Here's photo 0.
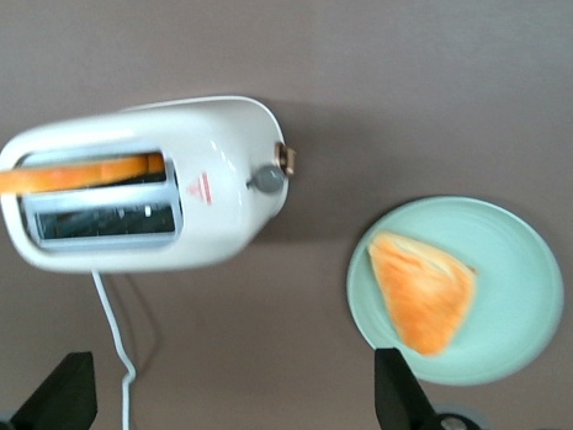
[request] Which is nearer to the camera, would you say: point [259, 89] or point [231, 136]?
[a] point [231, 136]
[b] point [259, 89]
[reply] a
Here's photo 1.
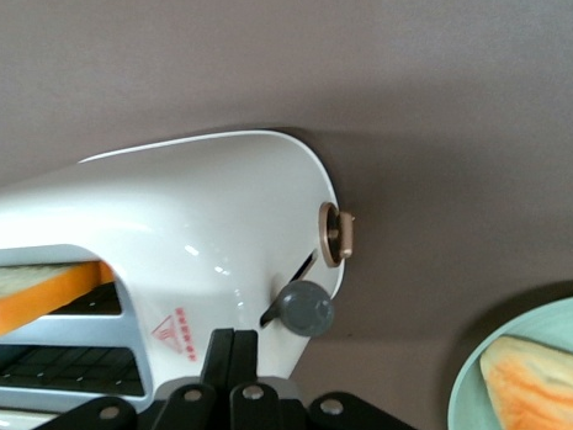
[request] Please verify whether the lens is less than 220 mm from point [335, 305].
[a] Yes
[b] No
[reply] b
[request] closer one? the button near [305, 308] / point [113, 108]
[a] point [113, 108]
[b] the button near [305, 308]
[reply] b
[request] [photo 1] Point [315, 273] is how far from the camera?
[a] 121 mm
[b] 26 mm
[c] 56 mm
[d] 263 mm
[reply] d
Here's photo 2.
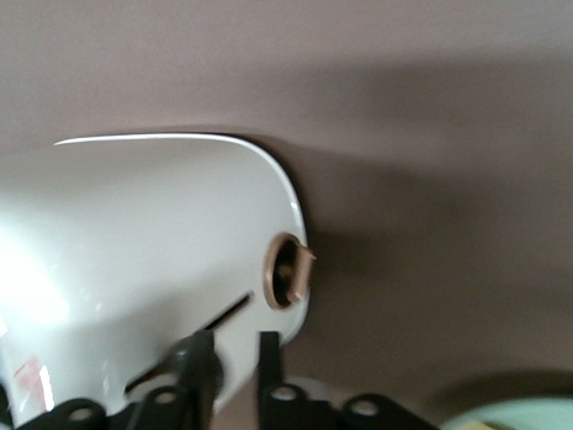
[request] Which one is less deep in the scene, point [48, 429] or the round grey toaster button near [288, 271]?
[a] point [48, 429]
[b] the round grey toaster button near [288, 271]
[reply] a
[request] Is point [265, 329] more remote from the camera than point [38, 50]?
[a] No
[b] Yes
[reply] a
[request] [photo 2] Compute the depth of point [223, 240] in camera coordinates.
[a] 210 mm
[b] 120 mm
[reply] a
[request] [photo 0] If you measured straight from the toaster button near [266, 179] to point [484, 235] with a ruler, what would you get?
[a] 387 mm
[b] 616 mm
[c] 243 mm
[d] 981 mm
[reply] c
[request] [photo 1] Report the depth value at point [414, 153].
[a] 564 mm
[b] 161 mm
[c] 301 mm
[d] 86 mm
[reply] c
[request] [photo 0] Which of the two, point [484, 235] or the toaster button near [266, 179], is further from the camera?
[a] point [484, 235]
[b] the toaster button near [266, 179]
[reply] a
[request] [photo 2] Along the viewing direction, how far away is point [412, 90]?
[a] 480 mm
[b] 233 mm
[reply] b
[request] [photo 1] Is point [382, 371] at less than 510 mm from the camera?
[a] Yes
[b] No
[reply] a
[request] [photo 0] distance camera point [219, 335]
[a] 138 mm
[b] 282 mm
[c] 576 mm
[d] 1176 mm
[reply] c
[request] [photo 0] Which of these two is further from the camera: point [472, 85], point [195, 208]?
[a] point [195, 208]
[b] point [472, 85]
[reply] b
